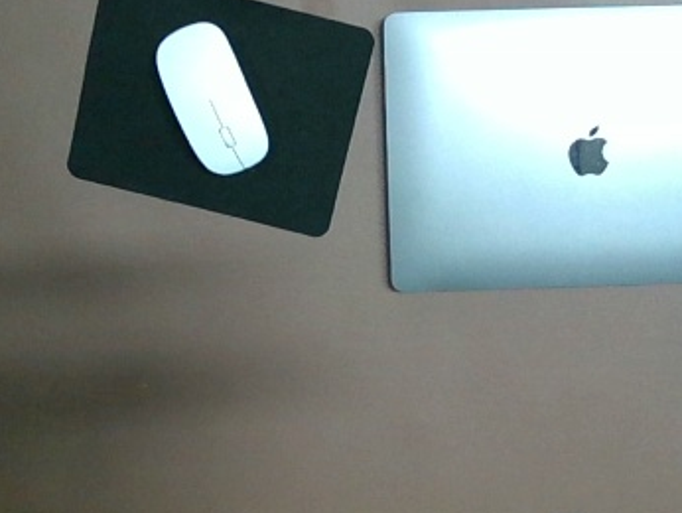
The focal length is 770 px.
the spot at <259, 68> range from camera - 58 cm.
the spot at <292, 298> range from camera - 61 cm.
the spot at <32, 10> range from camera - 58 cm.
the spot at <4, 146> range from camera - 60 cm.
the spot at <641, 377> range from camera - 61 cm.
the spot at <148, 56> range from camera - 58 cm.
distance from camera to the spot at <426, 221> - 59 cm.
